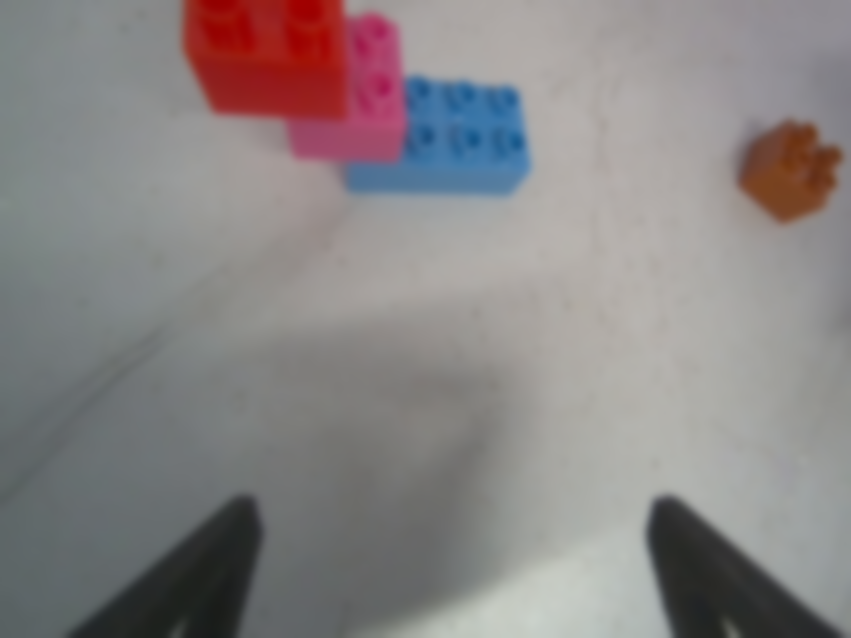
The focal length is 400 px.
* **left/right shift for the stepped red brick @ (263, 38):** 41 millimetres to the left
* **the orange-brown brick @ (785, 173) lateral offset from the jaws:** 150 millimetres to the right
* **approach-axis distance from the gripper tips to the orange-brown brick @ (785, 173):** 124 millimetres
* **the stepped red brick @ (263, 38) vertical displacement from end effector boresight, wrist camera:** 95 millimetres up
